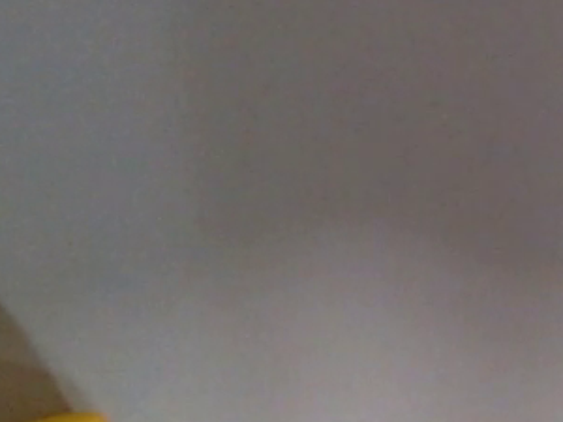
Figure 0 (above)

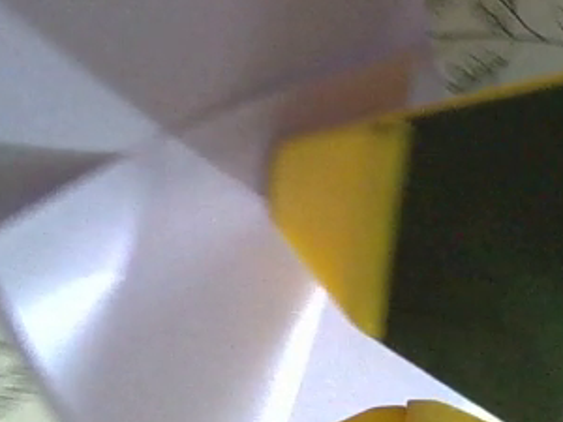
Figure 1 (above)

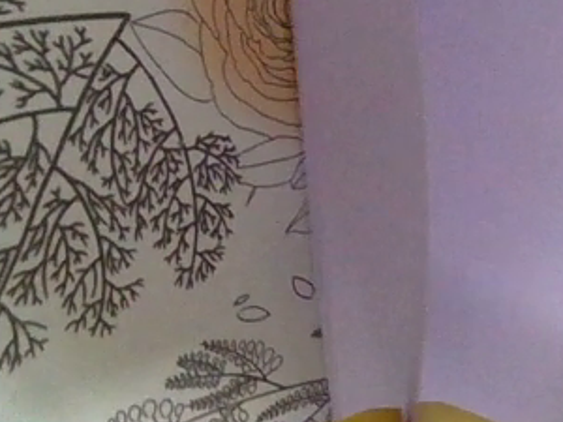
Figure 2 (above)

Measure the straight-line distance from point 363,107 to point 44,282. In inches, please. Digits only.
2.1
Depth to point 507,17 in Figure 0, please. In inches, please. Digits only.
4.7
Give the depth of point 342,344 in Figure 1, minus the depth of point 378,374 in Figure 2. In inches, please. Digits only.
1.4
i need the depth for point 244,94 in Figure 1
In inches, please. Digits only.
5.4
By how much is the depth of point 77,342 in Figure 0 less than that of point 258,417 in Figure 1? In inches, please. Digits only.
2.2
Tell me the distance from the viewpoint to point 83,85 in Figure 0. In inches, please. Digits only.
3.6
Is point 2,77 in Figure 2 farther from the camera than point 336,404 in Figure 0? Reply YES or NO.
NO
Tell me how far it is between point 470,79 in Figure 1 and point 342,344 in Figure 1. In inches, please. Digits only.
2.6
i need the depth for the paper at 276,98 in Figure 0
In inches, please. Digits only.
4.1
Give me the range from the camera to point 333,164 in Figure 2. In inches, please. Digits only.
4.7
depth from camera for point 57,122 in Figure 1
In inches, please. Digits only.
4.9
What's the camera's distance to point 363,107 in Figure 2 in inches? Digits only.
4.5
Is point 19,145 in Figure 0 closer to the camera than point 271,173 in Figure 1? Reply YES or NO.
YES
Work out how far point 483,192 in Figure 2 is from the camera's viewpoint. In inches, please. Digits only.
5.1
